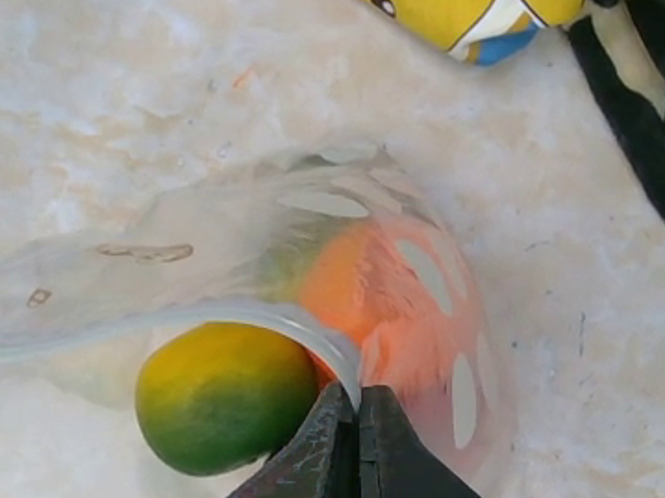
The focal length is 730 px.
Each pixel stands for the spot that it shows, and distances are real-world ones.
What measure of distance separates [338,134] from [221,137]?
0.217 ft

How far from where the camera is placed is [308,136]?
1.378ft

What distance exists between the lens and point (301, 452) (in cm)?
10.1

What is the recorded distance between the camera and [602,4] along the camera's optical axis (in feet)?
1.372

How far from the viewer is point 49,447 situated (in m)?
0.393

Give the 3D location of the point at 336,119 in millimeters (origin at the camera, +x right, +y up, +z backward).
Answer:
(3, 74, -421)

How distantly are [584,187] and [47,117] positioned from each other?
1.012 feet

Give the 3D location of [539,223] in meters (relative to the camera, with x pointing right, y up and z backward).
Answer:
(0.119, 0.015, -0.409)

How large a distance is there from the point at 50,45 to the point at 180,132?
0.299ft

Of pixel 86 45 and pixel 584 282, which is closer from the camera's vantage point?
pixel 584 282

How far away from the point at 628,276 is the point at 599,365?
0.054 meters

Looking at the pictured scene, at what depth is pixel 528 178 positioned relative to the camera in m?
0.413

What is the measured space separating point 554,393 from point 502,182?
0.123m

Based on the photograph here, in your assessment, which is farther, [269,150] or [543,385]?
[269,150]

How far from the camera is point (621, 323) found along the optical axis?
0.399 m

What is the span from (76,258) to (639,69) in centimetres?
33.3

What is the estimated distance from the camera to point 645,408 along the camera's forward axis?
0.391 metres

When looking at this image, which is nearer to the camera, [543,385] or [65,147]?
[543,385]

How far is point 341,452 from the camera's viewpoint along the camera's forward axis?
0.336 ft

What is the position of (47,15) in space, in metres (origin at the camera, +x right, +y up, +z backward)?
(-0.164, 0.134, -0.435)

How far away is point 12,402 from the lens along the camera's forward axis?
398mm
